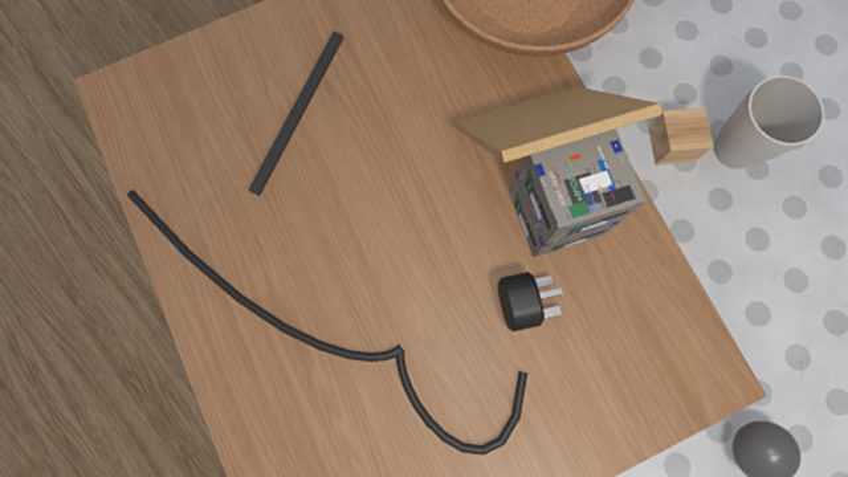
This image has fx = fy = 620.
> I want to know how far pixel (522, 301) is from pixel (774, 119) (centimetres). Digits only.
23
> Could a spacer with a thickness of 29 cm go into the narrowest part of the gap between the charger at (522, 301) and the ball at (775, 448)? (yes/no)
No
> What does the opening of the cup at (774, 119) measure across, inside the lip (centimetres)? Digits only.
5
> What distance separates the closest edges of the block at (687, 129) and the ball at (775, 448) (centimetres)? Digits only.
19
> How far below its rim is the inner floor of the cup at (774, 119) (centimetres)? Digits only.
7
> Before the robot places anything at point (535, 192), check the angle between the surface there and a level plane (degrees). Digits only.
90
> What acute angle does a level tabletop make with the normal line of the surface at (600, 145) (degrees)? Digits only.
90
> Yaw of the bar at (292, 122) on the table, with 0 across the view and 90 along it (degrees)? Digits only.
66
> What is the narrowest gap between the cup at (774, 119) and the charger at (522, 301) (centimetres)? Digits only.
16
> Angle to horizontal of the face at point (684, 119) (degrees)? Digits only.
0
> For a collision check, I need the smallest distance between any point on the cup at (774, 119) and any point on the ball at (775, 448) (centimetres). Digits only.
18
